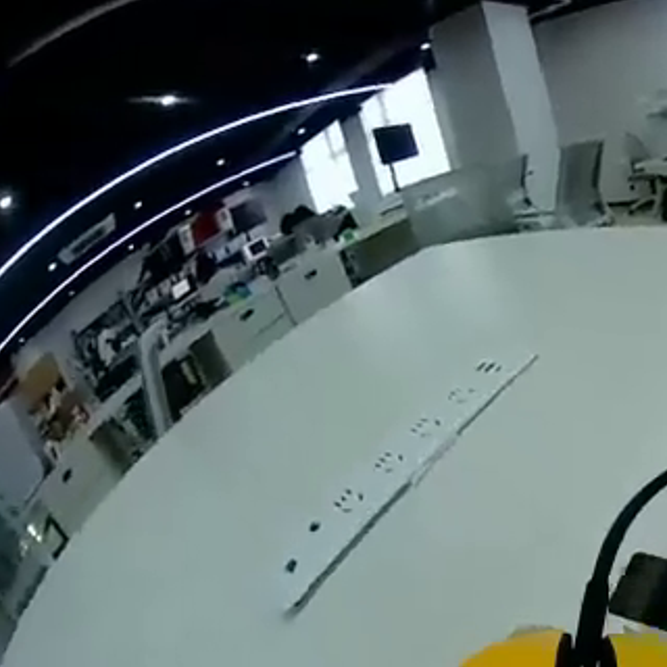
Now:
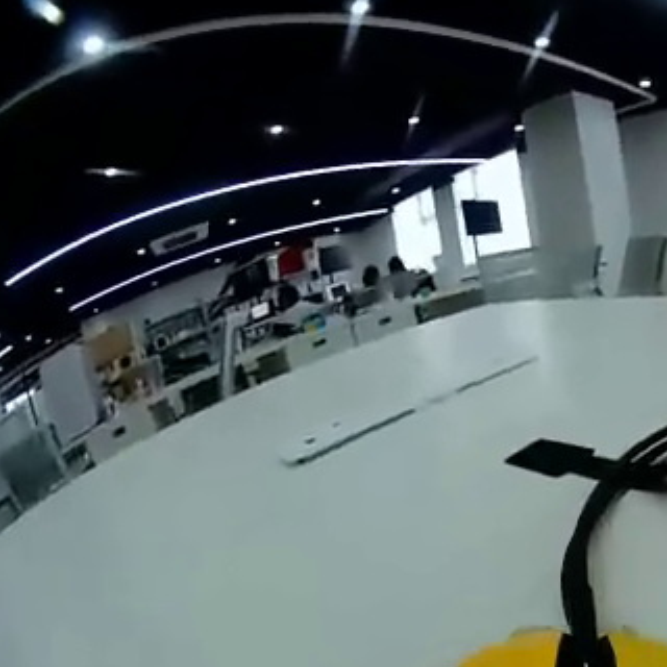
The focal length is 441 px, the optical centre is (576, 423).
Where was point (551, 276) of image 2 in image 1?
[477, 193]
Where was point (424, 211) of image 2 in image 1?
[333, 146]
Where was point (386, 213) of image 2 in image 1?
[294, 156]
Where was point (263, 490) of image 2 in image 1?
[263, 664]
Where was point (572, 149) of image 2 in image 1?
[485, 60]
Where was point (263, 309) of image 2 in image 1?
[184, 286]
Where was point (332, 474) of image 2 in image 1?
[346, 633]
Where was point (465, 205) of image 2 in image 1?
[377, 133]
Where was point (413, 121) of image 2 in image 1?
[312, 58]
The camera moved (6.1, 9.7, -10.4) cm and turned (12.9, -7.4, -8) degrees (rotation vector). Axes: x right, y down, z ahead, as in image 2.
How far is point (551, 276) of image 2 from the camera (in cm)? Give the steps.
Match in image 1: (477, 193)
Lens distortion: too large to triangulate
Depth by eye ≈ 225.8 cm
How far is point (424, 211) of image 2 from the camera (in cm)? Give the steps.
Match in image 1: (333, 146)
Lens distortion: too large to triangulate
Depth by eye ≈ 531.5 cm
